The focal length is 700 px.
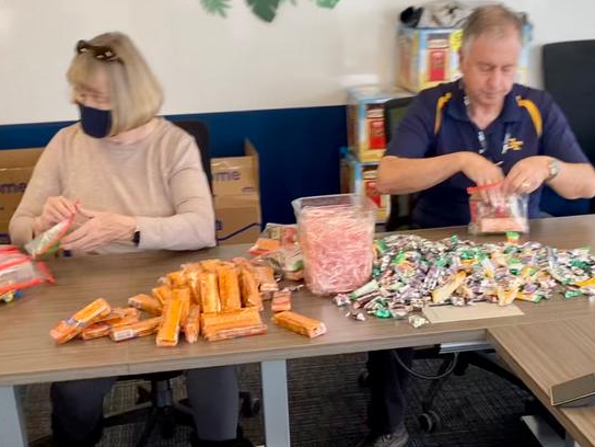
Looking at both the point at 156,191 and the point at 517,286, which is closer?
the point at 517,286

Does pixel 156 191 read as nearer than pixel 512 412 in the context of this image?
Yes

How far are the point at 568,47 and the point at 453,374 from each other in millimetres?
1835

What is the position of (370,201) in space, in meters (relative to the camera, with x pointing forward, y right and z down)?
(1.55, 0.16, -0.05)

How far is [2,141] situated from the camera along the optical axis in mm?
3273

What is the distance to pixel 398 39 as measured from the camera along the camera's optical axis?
3335 mm

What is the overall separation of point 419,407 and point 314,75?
1711 millimetres

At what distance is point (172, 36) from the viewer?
322cm

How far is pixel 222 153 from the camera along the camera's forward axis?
3428mm

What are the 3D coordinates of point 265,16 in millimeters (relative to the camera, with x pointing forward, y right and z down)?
(3246, -149, -951)

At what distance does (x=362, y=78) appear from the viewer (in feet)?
11.1

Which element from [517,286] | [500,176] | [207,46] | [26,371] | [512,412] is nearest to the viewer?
[26,371]

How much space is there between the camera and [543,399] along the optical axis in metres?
1.07

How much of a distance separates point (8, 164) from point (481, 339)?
2.49 meters

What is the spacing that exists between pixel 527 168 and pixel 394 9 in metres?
1.84

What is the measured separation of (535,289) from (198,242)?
2.58 feet

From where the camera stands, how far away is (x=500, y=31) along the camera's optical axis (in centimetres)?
183

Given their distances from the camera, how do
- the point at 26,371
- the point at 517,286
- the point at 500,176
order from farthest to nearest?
the point at 500,176, the point at 517,286, the point at 26,371

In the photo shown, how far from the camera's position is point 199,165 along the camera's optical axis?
1.87 m

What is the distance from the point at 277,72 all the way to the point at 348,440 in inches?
72.3

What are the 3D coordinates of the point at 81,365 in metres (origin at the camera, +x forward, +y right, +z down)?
(1.20, -0.37, 0.24)

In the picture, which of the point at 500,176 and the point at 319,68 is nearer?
the point at 500,176

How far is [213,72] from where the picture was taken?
3.29m
